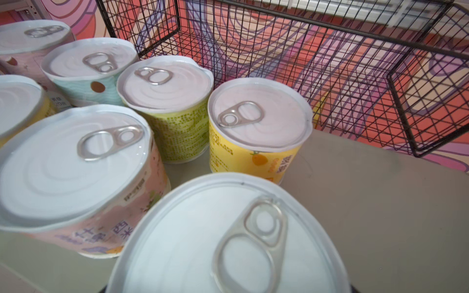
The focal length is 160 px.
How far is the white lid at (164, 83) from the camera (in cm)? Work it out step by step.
Actual size: about 7.4 cm
Opposite edges: (117, 86), (213, 81)
Size in the image = sqrt((213 - 117)^2 + (86 - 81)^2) = 96 px
Distance from the camera = focal length * actual size / size in the image = 160 * 7.4 / 96 = 12.3 cm
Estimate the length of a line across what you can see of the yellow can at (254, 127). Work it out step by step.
Actual size: about 6.4 cm
Opposite edges: (209, 119), (307, 137)
Size in the image = sqrt((307 - 209)^2 + (137 - 119)^2) = 100 px
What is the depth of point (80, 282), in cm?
10.2
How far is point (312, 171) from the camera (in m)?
0.162
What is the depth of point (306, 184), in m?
0.152
